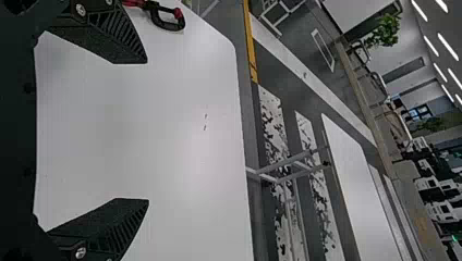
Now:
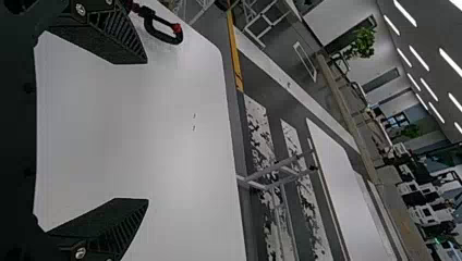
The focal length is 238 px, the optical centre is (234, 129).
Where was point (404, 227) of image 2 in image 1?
[420, 224]
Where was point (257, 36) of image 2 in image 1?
[274, 24]
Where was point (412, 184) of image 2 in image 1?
[431, 180]
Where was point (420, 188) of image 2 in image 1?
[439, 184]
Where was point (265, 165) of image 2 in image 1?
[277, 158]
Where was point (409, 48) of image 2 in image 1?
[437, 36]
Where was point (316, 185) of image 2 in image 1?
[329, 179]
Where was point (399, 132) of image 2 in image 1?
[420, 125]
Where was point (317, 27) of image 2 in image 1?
[337, 13]
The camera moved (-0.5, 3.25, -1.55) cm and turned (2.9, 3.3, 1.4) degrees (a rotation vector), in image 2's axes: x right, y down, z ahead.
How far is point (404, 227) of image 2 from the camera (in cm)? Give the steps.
In image 1: (420, 224)
Lens distortion: small
With the camera's turn undone = (420, 224) rotated by (-2.9, -3.3, -1.4) degrees = (405, 230)
Parallax in y = 230 − 227 = 3 px, too small to triangulate
Depth by eye ≈ 528.1 cm
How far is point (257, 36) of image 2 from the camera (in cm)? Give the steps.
In image 1: (274, 24)
Lens distortion: small
With the camera's turn undone = (274, 24) rotated by (-2.9, -3.3, -1.4) degrees = (257, 38)
Parallax in y = 38 − 36 = 2 px, too small to triangulate
Depth by eye ≈ 393.7 cm
